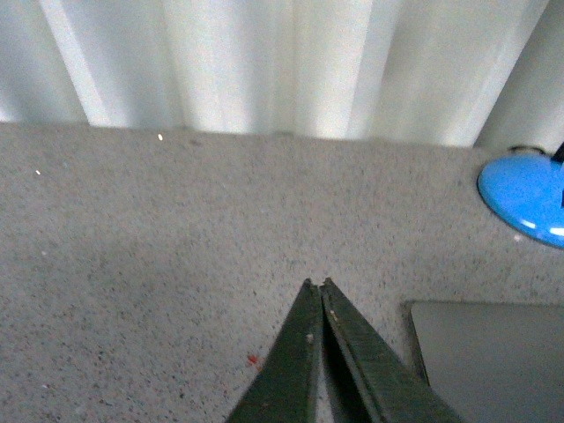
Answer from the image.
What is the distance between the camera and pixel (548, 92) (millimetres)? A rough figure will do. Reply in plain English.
I'd say 412 mm.

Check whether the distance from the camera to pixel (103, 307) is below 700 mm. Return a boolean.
True

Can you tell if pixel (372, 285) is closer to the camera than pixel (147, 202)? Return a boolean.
True

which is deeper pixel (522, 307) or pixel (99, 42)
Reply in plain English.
pixel (99, 42)

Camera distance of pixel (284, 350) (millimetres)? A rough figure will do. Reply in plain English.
Roughly 70 mm from the viewpoint.

